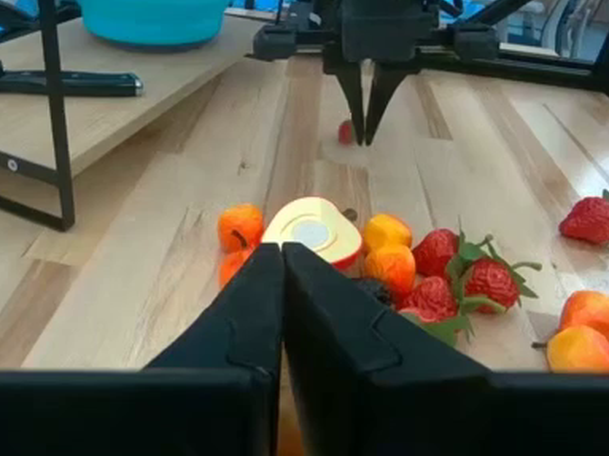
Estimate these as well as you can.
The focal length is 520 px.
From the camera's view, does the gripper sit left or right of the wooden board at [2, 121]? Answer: right
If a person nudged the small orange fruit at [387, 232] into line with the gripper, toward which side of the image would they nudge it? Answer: left
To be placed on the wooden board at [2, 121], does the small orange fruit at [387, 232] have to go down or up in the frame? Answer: up
